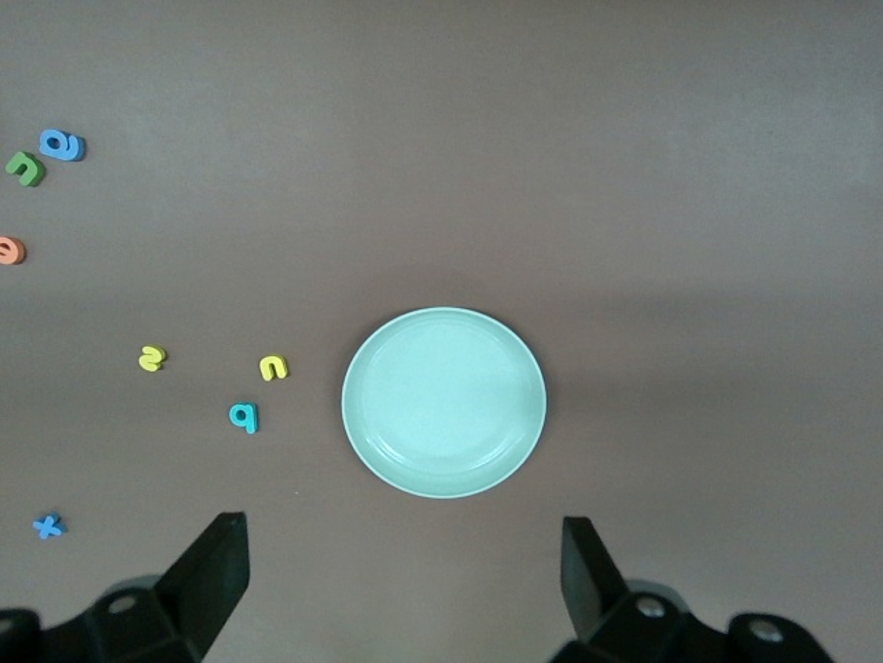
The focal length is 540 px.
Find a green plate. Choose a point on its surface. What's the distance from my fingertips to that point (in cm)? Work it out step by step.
Where the fingertips would meet: at (409, 528), depth ~ 16.4 cm
Green plate: at (444, 401), depth ~ 54.1 cm
Forward = object depth - fingertip depth = 54.1 - 16.4 = 37.7 cm
Right of the fingertips ~ 1.1 cm
Down from the fingertips ~ 0.9 cm
Distance = sqrt(forward**2 + right**2 + down**2) = sqrt(37.7**2 + 1.1**2 + 0.9**2) = 37.7 cm
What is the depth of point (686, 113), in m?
0.475
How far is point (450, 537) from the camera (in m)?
0.583
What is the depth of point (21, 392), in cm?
53.9
